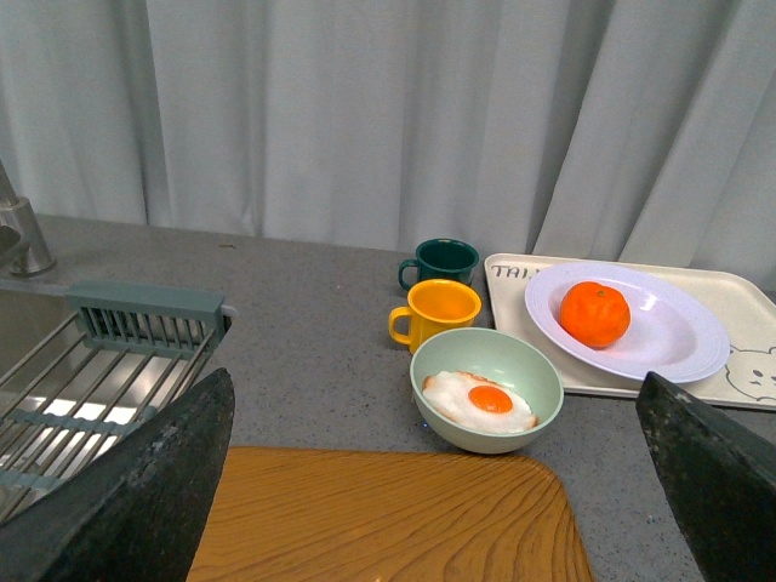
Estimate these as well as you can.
Input: Answer with the object that is smaller in real life, the orange @ (595, 314) or the pale green bowl @ (488, 441).
Output: orange
Input: Horizontally, relative to the wooden board @ (389, 520), is the plate @ (667, 347) left or right in the picture?
Output: right
Input: Someone wants to drag the cream bear tray @ (747, 364) to the wooden board @ (389, 520). Do they drag it right or left in the picture?
Output: left
